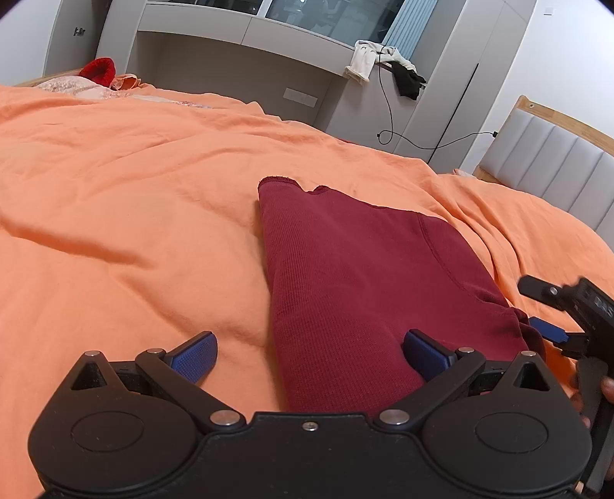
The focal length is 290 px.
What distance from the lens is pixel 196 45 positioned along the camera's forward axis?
161.2cm

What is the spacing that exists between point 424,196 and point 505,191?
269 mm

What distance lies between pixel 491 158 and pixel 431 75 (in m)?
0.682

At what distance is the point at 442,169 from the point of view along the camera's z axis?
1.829 meters

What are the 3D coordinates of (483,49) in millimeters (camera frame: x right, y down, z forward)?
(1176, -1374, 1325)

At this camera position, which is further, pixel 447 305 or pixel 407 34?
pixel 407 34

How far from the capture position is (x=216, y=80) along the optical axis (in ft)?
5.927

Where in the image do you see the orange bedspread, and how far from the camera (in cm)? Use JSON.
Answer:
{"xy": [134, 191], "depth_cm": 22.2}

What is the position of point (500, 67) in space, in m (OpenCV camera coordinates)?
(1.334, -1.300, 1.379)

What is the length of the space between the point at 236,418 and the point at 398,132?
190.8 cm

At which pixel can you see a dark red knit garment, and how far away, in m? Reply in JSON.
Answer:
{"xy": [365, 276], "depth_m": 0.202}

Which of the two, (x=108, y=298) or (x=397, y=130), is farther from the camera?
(x=397, y=130)

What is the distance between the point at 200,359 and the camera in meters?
0.115

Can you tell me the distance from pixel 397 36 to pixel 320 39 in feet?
2.563

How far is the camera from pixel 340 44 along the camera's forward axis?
1353mm

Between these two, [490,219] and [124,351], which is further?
[490,219]

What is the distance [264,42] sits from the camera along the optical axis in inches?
51.82

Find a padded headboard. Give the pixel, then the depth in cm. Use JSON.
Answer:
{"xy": [550, 168], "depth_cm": 90.0}

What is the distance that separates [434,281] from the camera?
0.233 metres

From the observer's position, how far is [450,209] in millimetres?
472
